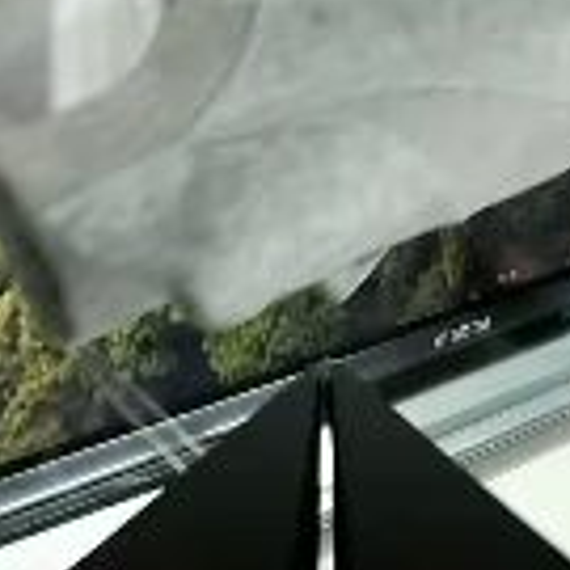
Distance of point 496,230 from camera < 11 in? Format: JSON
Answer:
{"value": false}
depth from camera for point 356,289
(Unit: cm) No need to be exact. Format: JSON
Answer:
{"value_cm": 38}
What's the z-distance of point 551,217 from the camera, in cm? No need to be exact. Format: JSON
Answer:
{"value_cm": 42}
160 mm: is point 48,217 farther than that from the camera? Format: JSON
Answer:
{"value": true}
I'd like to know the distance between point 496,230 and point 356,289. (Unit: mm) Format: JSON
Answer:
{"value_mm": 70}
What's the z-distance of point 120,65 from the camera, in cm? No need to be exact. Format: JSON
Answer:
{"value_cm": 27}
